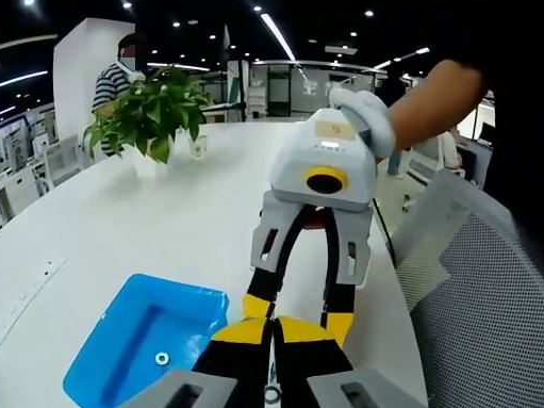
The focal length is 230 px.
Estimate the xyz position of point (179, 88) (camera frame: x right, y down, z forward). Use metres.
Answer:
(-0.261, -0.330, 0.541)

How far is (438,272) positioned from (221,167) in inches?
24.95

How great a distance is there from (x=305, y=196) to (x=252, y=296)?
86 mm

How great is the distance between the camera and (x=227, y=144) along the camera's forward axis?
3.295 feet

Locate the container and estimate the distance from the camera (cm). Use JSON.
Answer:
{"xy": [129, 369], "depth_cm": 15.0}

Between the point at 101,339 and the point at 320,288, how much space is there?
26.7 centimetres

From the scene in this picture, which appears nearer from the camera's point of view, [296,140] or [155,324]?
[296,140]

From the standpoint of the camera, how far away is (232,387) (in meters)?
0.048

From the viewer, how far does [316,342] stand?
7.6 centimetres

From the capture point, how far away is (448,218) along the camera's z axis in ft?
0.841

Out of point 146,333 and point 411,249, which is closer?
point 146,333

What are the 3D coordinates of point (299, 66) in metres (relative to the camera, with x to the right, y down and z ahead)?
(0.748, -3.735, 5.257)

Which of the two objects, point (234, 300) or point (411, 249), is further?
point (411, 249)

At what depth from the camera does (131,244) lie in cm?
34.5

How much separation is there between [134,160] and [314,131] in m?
0.673

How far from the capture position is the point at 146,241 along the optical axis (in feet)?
1.166

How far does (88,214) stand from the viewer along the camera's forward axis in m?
0.437

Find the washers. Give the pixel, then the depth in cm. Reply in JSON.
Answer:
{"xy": [274, 396], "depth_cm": 14.7}

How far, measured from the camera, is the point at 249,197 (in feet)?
1.661
